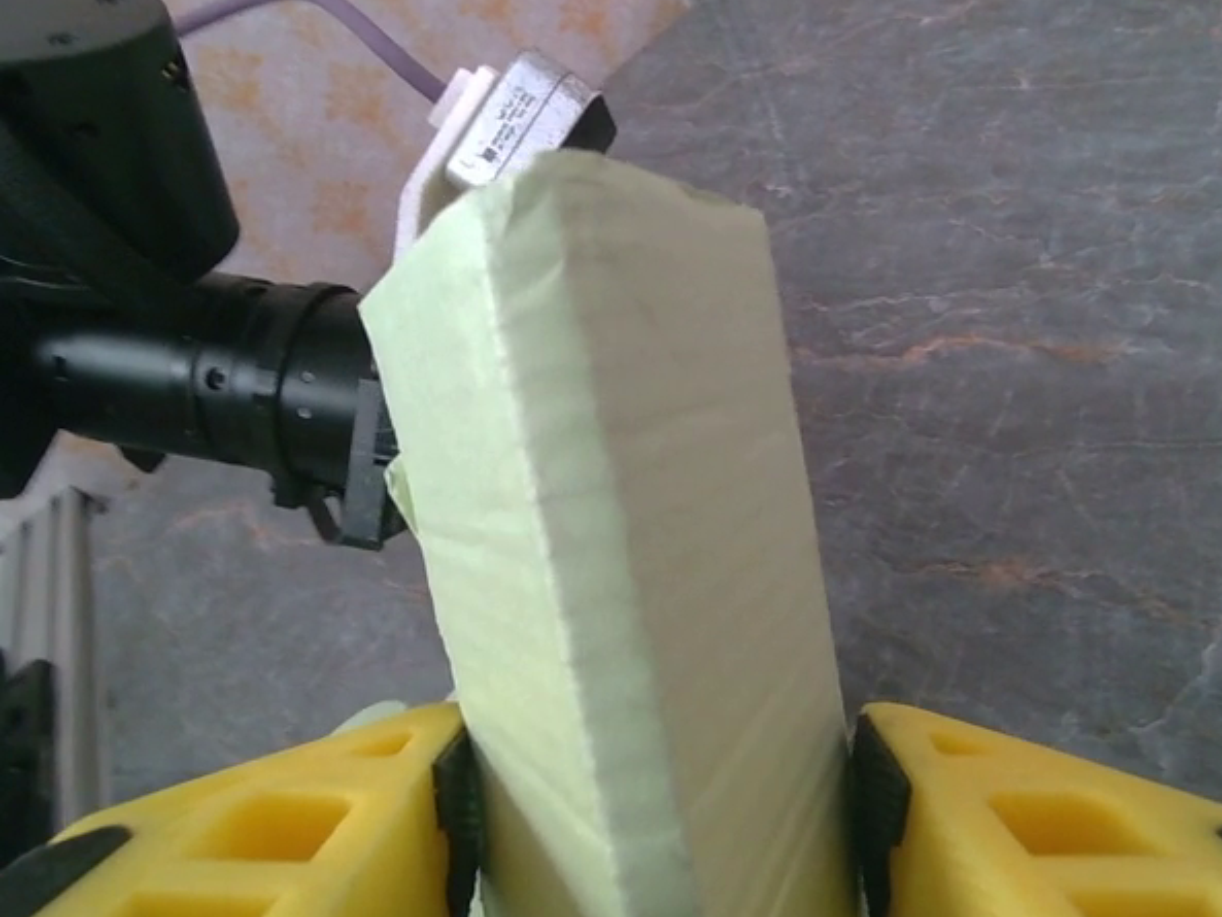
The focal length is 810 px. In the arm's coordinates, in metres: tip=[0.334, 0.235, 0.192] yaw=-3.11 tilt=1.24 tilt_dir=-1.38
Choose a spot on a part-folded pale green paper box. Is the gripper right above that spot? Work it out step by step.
Part-folded pale green paper box: pixel (580, 326)
Going straight down, the gripper lands at: (671, 741)
Offset right in the image ≈ 0.016 m (as if seen from straight overhead; perspective puts the point's pixel left of the landing spot)
Offset up in the image ≈ 0.009 m
Image right, in the arm's axes = (cos(yaw), sin(yaw)) = (cos(-3.11), sin(-3.11)) = (-1.000, -0.032)
Image up, in the arm's axes = (-sin(yaw), cos(yaw)) = (0.032, -1.000)
Move = offset right * image right + offset up * image up = 0.016 * (-1.000, -0.032) + 0.009 * (0.032, -1.000) = (-0.016, -0.010) m
Goal = tip + move = (0.334, 0.235) + (-0.016, -0.010) = (0.318, 0.225) m
Length of the move = sqrt((-0.016)^2 + (-0.010)^2) = 0.019 m
Lined up (within 0.02 m)? 0.019 < 0.02, so yes
